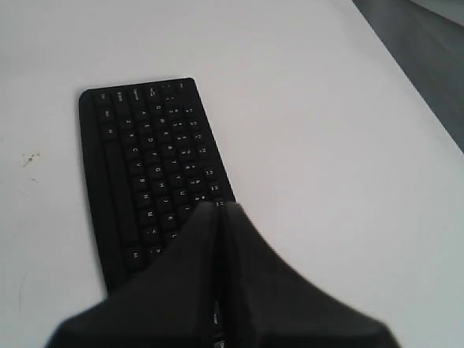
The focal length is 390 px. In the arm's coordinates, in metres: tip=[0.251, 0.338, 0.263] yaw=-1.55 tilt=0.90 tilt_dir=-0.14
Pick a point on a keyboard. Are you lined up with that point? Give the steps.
Keyboard: pixel (153, 164)
Spot straight below the gripper: (148, 329)
Gap right in the image ≈ -0.010 m
Gap up in the image ≈ 0.161 m
Image right, in the arm's axes = (cos(yaw), sin(yaw)) = (cos(-1.55), sin(-1.55)) = (0.021, -1.000)
Image up, in the arm's axes = (-sin(yaw), cos(yaw)) = (1.000, 0.021)
Move = gap right * image right + gap up * image up = -0.010 * (0.021, -1.000) + 0.161 * (1.000, 0.021) = (0.161, 0.013) m
New position = tip + move = (0.251, 0.338) + (0.161, 0.013) = (0.412, 0.351) m
Distance to move = sqrt(0.161^2 + 0.013^2) = 0.162 m
Lined up (within 0.02 m)? 0.162 >= 0.02, so no
